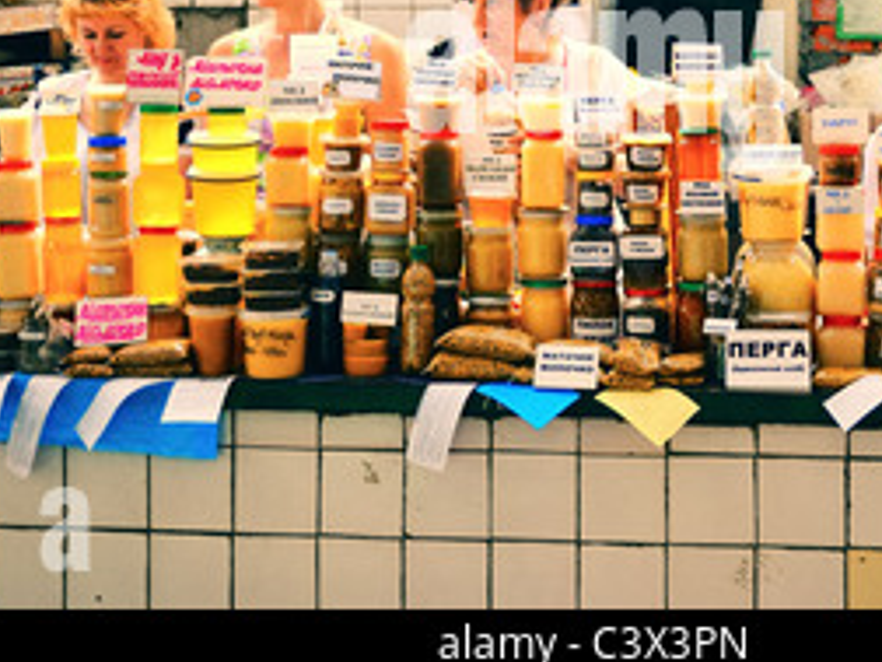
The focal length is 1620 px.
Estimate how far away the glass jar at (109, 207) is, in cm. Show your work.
Edge pixels: (109, 178), (109, 238)
Physical span: about 10.9 cm
Span in pixels = 238 - 178 = 60 px
Distance = focal length * physical span / span in pixels = 1620 * 10.9 / 60 = 294.3 cm
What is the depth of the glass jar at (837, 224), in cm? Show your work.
Edge pixels: (840, 186), (840, 253)
Physical span: about 11.8 cm
Span in pixels = 253 - 186 = 67 px
Distance = focal length * physical span / span in pixels = 1620 * 11.8 / 67 = 285.3 cm
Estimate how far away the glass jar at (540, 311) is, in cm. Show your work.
Edge pixels: (543, 280), (543, 342)
Physical span: about 11.3 cm
Span in pixels = 342 - 280 = 62 px
Distance = focal length * physical span / span in pixels = 1620 * 11.3 / 62 = 295.3 cm
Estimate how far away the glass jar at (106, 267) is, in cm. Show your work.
Edge pixels: (109, 239), (109, 297)
Physical span: about 10.7 cm
Span in pixels = 297 - 239 = 58 px
Distance = focal length * physical span / span in pixels = 1620 * 10.7 / 58 = 298.9 cm
